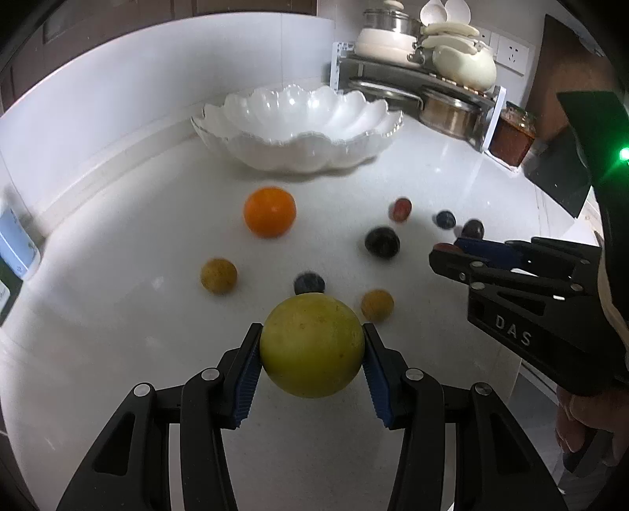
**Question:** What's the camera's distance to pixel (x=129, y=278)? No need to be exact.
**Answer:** 18 centimeters from the camera.

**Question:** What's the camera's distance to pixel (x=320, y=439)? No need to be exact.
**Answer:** 11 centimeters from the camera.

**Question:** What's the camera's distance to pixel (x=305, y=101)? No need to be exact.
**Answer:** 36 centimeters from the camera.

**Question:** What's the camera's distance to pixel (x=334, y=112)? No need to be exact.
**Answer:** 36 centimeters from the camera.

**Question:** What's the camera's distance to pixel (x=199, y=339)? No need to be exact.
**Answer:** 15 centimeters from the camera.

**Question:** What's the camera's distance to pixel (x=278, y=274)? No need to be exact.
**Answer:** 18 centimeters from the camera.

